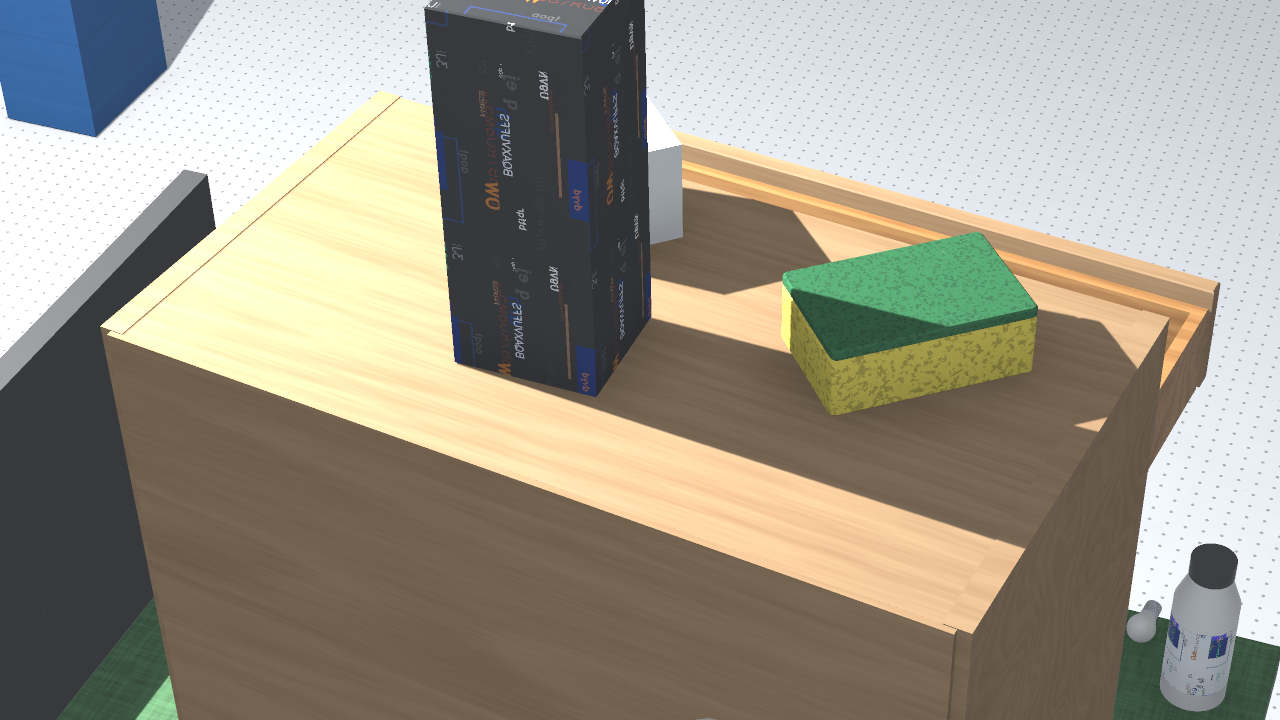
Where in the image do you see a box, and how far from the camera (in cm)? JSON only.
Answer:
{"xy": [543, 183], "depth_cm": 109.9}

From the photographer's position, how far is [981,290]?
1.161m

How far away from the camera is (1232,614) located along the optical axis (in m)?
1.568

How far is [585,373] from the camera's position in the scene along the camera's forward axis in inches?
45.63

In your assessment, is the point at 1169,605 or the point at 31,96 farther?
the point at 31,96

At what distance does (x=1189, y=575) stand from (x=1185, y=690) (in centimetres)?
9.0

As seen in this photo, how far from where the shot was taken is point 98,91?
11.200 feet

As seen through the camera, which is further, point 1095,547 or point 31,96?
point 31,96

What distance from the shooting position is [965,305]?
3.779 feet

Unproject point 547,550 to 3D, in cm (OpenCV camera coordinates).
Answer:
(-4.4, 9.0, 113.7)

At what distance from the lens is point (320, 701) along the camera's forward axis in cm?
130.5

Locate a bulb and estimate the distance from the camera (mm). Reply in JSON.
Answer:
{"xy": [1144, 622], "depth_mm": 1656}

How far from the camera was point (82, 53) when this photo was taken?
3.354 metres

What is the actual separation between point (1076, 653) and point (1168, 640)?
386 mm

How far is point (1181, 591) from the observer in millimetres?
1576

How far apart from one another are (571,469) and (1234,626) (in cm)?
63.0

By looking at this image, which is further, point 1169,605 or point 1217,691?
point 1169,605

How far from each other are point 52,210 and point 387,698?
216.5cm

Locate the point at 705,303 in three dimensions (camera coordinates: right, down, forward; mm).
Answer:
(33, -29, 1225)
